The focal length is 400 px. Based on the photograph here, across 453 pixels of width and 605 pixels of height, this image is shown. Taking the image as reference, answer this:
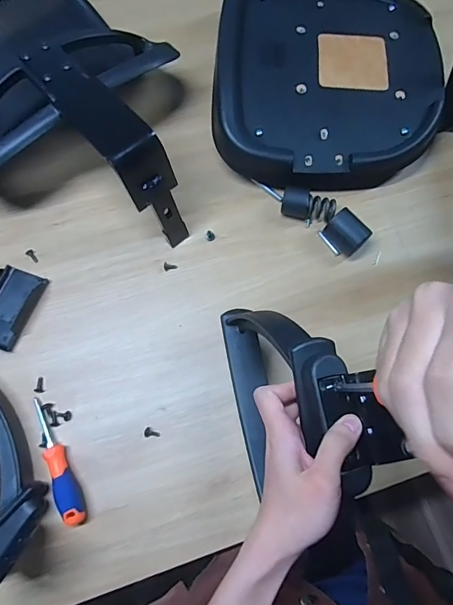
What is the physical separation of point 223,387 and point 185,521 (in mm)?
190

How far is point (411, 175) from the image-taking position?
0.736 m

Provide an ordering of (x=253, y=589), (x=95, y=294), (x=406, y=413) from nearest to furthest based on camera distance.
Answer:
(x=406, y=413) → (x=253, y=589) → (x=95, y=294)

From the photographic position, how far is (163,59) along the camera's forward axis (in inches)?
27.28

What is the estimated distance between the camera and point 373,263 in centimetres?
68.2

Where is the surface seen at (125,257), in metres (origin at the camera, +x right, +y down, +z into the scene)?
(-0.176, -0.079, 0.705)

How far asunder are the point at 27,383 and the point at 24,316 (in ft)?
0.347

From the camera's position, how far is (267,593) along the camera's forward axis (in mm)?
298

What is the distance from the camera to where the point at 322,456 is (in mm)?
302

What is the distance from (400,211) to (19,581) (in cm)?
81.4

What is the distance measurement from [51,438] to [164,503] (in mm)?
190

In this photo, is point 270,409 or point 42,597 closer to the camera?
point 270,409

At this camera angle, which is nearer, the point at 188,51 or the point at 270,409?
the point at 270,409

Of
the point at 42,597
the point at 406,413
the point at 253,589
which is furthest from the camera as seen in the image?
the point at 42,597

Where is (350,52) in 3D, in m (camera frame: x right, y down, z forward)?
(0.230, -0.463, 0.727)

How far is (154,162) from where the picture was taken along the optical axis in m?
0.574

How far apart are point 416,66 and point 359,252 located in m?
0.368

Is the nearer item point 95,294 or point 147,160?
point 147,160

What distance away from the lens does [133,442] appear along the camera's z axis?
0.608m

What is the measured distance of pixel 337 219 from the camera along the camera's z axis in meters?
0.658

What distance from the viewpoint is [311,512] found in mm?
284

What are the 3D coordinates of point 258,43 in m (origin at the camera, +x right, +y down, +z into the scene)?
(0.058, -0.476, 0.724)

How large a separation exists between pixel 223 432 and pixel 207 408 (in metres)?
0.044
